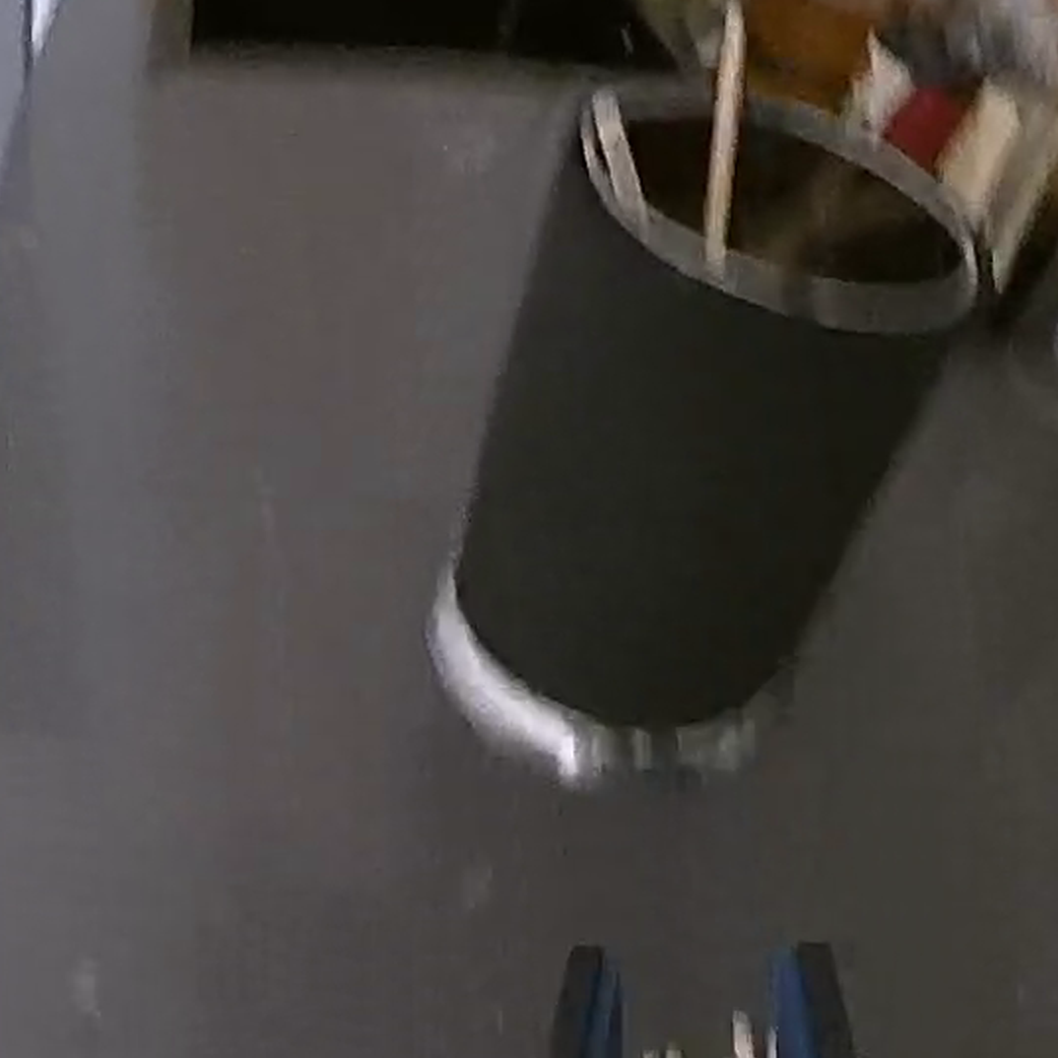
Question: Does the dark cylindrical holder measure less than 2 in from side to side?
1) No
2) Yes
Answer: 1

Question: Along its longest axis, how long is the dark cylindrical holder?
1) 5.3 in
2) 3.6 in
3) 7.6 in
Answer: 3

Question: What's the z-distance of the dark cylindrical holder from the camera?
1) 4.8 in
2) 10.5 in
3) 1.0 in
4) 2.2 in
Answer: 2

